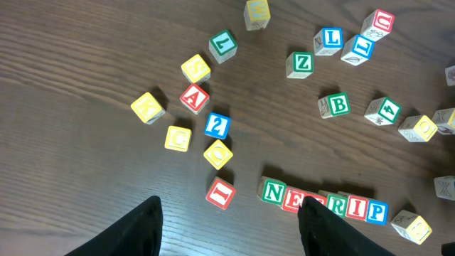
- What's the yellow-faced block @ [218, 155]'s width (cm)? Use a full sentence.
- The real width of the yellow-faced block @ [218, 155] is roughly 3 centimeters.
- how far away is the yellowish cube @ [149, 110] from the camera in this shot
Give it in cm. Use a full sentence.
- From the lens, the yellowish cube @ [149, 110] is about 30 centimeters away.
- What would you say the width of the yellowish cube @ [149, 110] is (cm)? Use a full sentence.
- The yellowish cube @ [149, 110] has a width of 3 centimeters.
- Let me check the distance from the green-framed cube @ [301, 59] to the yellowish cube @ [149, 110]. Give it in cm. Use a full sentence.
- The yellowish cube @ [149, 110] lies at a distance from the green-framed cube @ [301, 59] of about 22 centimeters.
